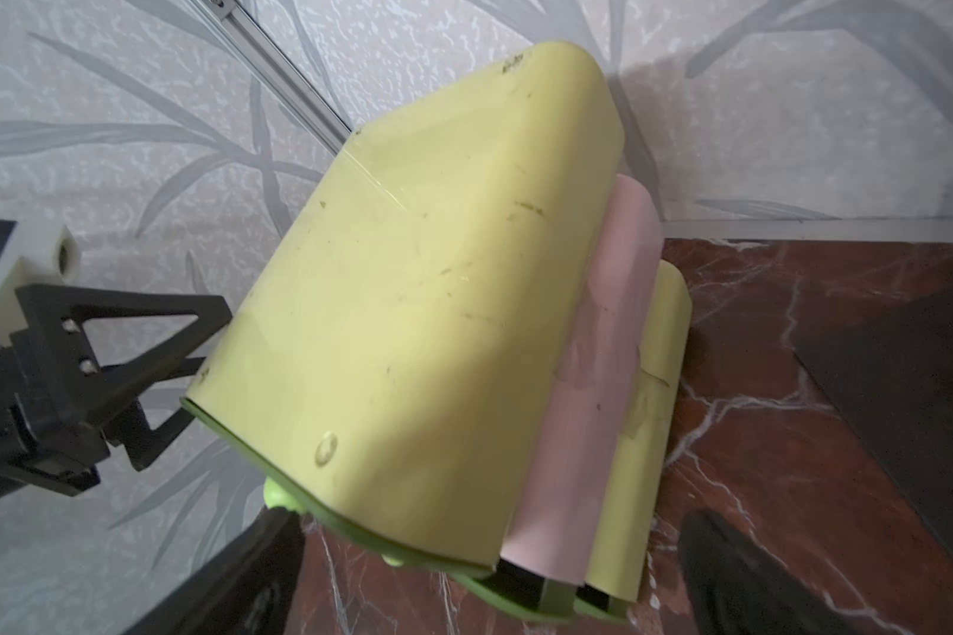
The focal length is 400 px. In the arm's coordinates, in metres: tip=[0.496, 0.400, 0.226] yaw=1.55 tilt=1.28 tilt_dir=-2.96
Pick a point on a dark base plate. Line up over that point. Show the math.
Dark base plate: at (867, 356)
Going straight down, the gripper lands at: (701, 625)
Offset right in the image ≈ 0.137 m
Offset up in the image ≈ 0.116 m
Image right, in the arm's axes = (cos(yaw), sin(yaw)) = (cos(1.55), sin(1.55)) = (0.021, 1.000)
Image up, in the arm's axes = (-sin(yaw), cos(yaw)) = (-1.000, 0.021)
Move = offset right · image right + offset up · image up = 0.137 · (0.021, 1.000) + 0.116 · (-1.000, 0.021) = (-0.113, 0.139) m
New position = tip + move = (0.496, 0.400) + (-0.113, 0.139) = (0.383, 0.539) m
Distance to move = √((-0.113)² + 0.139²) = 0.179 m
Lined up already (within 0.02 m)? 0.179 ≥ 0.02, so no
